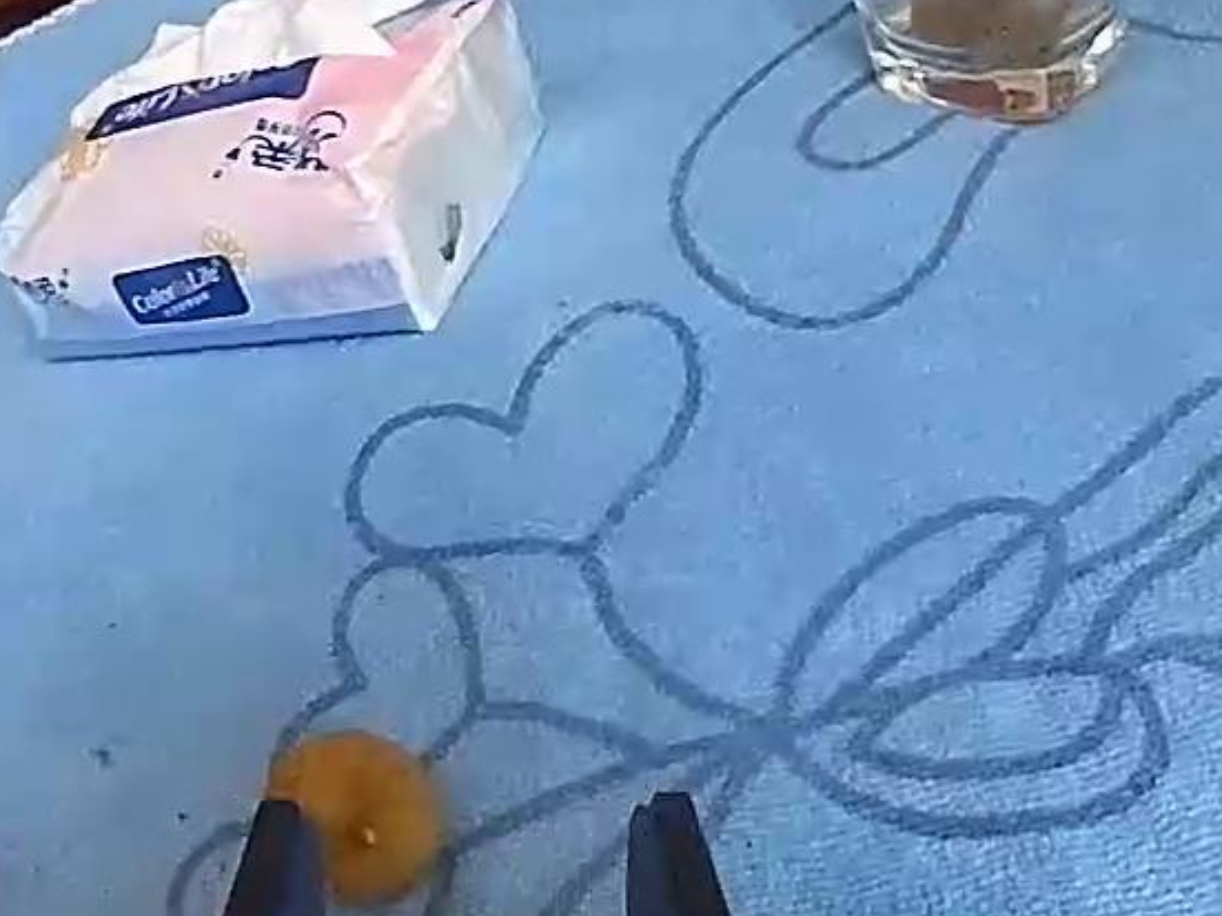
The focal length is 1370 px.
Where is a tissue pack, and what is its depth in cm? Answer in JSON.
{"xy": [307, 191], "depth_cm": 29.7}
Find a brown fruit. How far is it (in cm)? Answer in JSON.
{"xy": [380, 812], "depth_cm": 20.2}
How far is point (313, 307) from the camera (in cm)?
31.3
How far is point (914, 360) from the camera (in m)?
0.248
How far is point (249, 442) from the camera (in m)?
0.306
